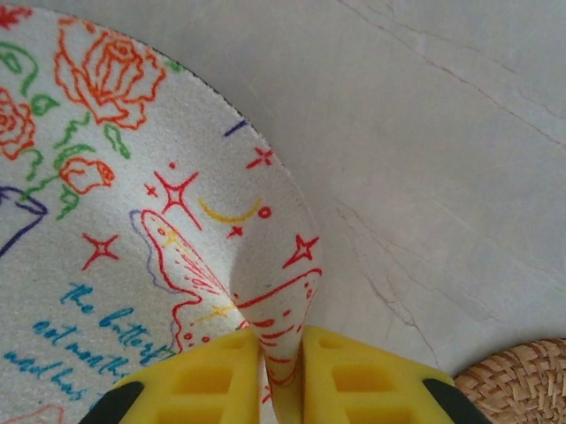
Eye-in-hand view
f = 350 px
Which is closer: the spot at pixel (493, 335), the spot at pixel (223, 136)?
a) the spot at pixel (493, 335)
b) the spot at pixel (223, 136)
b) the spot at pixel (223, 136)
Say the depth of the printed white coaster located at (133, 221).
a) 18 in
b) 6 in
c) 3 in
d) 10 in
c) 3 in
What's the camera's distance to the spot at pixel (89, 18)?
3 in
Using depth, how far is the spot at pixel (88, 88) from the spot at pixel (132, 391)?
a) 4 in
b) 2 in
b) 2 in
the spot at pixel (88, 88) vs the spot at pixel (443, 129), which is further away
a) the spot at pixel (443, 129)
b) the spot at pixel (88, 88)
a) the spot at pixel (443, 129)
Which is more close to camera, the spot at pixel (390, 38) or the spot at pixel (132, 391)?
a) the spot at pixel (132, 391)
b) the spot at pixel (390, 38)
a) the spot at pixel (132, 391)
